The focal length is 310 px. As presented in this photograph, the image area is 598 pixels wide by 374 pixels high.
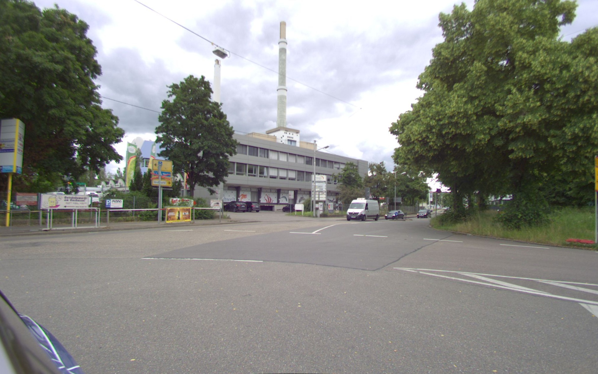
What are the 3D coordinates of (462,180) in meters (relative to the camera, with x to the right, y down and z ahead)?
(13.56, -0.44, 25.02)

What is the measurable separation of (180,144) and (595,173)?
25.2 metres

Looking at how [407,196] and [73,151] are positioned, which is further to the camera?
[407,196]

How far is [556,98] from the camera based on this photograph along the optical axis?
13.2 m

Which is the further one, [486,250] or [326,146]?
[326,146]

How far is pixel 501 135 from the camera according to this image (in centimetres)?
1600

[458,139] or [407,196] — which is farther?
[407,196]

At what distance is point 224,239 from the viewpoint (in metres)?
11.6

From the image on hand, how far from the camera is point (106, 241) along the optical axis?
1048 cm

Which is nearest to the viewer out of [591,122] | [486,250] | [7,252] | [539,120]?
[7,252]

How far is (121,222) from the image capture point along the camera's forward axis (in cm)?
1958

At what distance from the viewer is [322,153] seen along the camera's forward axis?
223 feet

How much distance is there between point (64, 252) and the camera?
818cm

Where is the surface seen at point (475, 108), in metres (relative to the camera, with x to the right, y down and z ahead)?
(8.99, -3.70, 15.39)

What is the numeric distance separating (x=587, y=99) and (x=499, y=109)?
290 cm

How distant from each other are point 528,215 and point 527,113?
17.6ft

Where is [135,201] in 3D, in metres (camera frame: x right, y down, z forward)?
(-10.65, 1.04, 20.83)

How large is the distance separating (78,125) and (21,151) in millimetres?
2803

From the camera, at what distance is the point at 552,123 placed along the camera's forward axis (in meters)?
14.0

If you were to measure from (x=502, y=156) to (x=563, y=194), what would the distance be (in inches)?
1522

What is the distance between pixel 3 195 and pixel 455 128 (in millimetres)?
24282

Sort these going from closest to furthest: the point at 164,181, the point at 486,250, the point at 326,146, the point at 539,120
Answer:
the point at 486,250, the point at 539,120, the point at 164,181, the point at 326,146

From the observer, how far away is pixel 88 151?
20.0 meters
